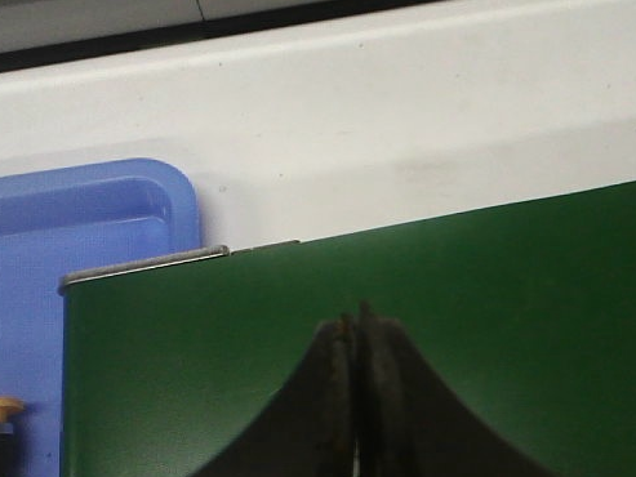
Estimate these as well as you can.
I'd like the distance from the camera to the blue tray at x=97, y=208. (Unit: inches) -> Around 14.8 in.
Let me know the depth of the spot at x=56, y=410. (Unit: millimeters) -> Roughly 345 mm from the viewpoint.
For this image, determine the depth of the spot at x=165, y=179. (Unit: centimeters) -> The camera is 36.0 cm from the spot at x=165, y=179.
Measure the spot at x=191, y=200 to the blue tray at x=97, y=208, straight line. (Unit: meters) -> The distance is about 0.062 m.
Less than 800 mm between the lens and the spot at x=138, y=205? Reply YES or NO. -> YES
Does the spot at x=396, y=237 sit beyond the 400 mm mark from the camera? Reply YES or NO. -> NO
